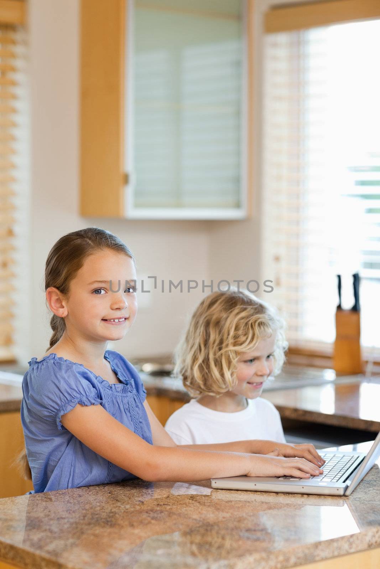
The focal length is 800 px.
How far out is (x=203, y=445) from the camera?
168 centimetres

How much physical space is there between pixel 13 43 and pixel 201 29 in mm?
734

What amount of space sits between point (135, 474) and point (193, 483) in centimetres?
11

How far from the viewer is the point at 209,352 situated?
190cm

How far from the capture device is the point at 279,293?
3350mm

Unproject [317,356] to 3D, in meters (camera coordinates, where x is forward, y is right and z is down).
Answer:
(3.21, 0.51, 0.29)

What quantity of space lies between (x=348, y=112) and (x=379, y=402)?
1253mm

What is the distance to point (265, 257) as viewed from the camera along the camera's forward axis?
3.39 metres

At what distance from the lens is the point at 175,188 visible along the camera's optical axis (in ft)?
10.3

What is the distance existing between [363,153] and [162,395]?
1247 mm

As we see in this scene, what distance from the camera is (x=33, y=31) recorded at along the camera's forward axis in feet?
10.0

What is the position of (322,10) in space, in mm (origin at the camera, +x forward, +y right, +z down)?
(3111, 516, -1071)

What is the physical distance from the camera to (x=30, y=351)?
309cm

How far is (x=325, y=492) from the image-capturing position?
137cm

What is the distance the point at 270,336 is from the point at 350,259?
1.34 m

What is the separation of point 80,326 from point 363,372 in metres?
1.71

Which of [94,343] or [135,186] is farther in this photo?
[135,186]

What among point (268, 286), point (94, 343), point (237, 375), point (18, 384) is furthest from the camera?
point (268, 286)

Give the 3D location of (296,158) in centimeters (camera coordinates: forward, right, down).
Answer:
(333, 45, -52)

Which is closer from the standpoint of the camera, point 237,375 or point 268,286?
point 237,375

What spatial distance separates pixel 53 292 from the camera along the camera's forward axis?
5.07 ft

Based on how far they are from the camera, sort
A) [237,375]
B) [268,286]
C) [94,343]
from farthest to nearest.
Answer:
[268,286]
[237,375]
[94,343]

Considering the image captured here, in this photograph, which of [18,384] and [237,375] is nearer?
[237,375]
